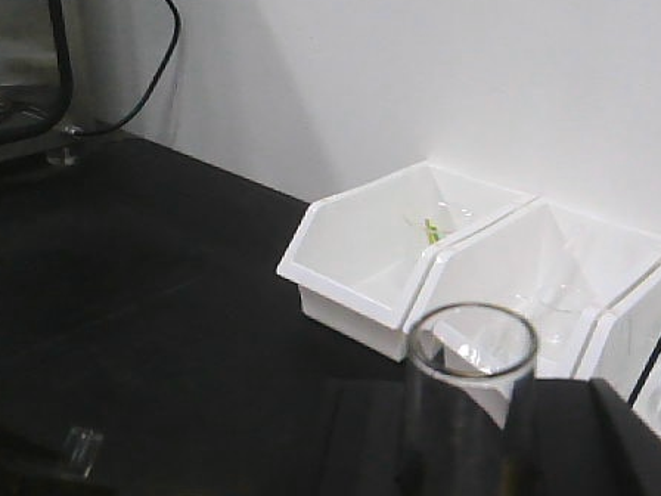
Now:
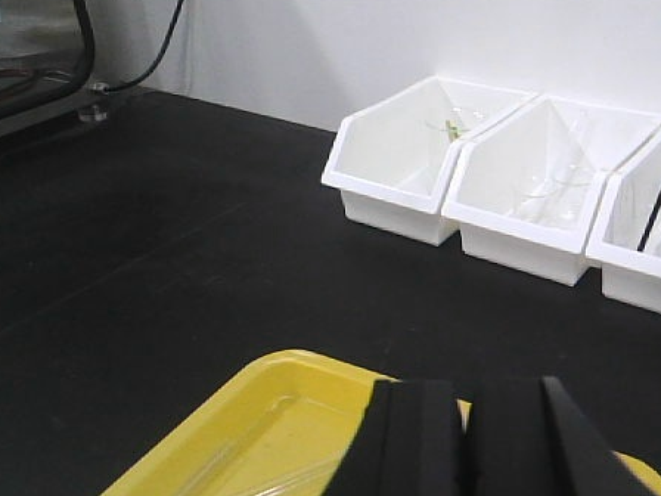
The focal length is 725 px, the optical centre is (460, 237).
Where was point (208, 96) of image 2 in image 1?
[190, 150]
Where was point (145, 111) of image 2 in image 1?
[119, 158]
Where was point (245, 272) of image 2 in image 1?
[170, 371]
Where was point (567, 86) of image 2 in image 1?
[568, 193]
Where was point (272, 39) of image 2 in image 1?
[260, 99]
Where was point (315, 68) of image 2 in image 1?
[301, 136]
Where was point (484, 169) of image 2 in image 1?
[461, 281]
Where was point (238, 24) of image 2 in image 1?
[227, 79]
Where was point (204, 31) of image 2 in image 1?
[192, 82]
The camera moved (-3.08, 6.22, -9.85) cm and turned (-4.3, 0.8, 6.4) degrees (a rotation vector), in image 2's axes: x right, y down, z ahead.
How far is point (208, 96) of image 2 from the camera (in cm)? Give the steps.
Same point in image 1: (190, 150)
Lens distortion: small
Corrected for the turn = (190, 150) rotated by (4.3, -0.8, -6.4) degrees = (164, 126)
Disparity in x = 164 − 208 = -44 px
Pixels from centre = 164 − 460 = -296 px
Depth = (focal length × move right − pixels from centre × move ahead) / disparity = (725 × (-3.08) − (-296) × (-9.85)) / (-44) = (-2233 − 2915.6) / (-44) = -5148.6 / (-44) = 117.0 cm
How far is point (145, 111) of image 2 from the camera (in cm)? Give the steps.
Same point in image 1: (119, 158)
Lens distortion: small
Corrected for the turn = (119, 158) rotated by (4.3, -0.8, -6.4) degrees = (94, 142)
Disparity in x = 94 − 145 = -51 px
Pixels from centre = 94 − 460 = -366 px
Depth = (focal length × move right − pixels from centre × move ahead) / disparity = (725 × (-3.08) − (-366) × (-9.85)) / (-51) = (-2233 − 3605.1) / (-51) = -5838.1 / (-51) = 114.5 cm
